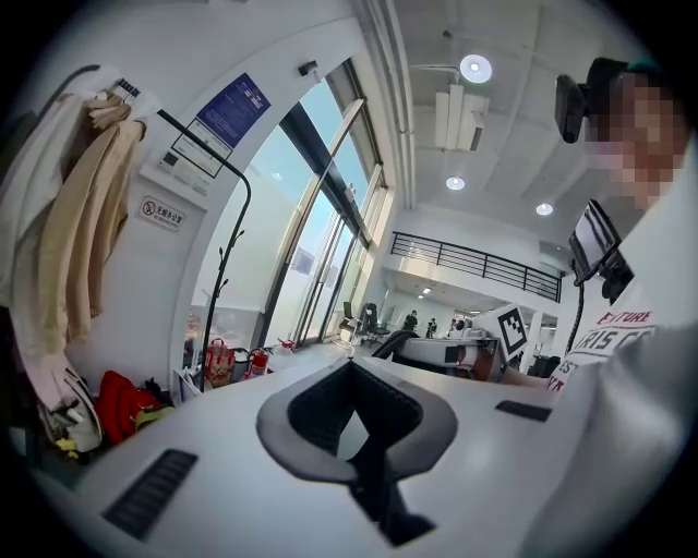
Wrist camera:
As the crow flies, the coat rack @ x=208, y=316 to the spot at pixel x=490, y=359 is 1.10 metres.
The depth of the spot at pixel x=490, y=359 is 0.15 metres.
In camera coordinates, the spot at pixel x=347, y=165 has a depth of 2.93 metres.
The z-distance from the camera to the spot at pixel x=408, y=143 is 3.07 metres.
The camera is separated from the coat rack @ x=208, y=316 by 0.72 metres.
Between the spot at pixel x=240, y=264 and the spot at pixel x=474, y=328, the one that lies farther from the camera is the spot at pixel x=240, y=264.
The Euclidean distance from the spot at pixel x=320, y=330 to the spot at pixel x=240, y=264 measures 2.22 metres.
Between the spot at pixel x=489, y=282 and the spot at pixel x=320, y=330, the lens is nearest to the spot at pixel x=320, y=330.
